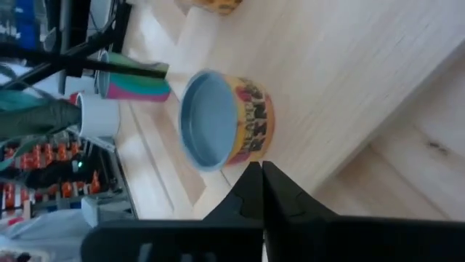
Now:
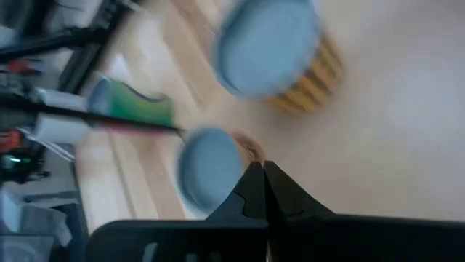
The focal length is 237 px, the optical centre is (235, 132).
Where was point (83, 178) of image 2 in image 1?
[124, 162]
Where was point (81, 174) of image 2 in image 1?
[122, 159]
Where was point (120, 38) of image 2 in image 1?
[129, 32]
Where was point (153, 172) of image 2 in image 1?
[166, 134]
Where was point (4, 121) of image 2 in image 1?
[57, 122]
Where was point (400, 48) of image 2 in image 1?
out of view
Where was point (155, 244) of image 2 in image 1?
on the gripper
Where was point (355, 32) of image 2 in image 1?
out of view
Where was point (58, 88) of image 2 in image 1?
[96, 94]
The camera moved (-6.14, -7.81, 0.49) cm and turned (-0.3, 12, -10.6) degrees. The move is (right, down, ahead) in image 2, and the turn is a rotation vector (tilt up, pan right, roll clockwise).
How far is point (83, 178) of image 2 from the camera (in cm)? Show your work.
Match in image 1: (124, 162)
Lens distortion: small
Without the rotation = (124, 162) rotated by (0.3, -12, 10.6) degrees = (52, 136)
Shift in y = 136 - 178 = -42 px
Pixels from centre = 136 - 132 = 4 px
Depth = (focal length × move down - pixels from centre × move ahead) / shift = (237 × (-7.81) - 4 × 0.49) / (-42) = (-1850.97 - 1.96) / (-42) = -1852.93 / (-42) = 44.1 cm
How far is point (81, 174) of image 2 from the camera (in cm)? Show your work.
Match in image 1: (122, 159)
Lens distortion: small
Without the rotation = (122, 159) rotated by (0.3, -12, 10.6) degrees = (50, 132)
Shift in y = 132 - 174 = -42 px
Pixels from centre = 132 - 132 = 0 px
Depth = (focal length × move down - pixels from centre × move ahead) / shift = (237 × (-7.81) - 0 × 0.49) / (-42) = (-1850.97 - 0) / (-42) = -1850.97 / (-42) = 44.1 cm
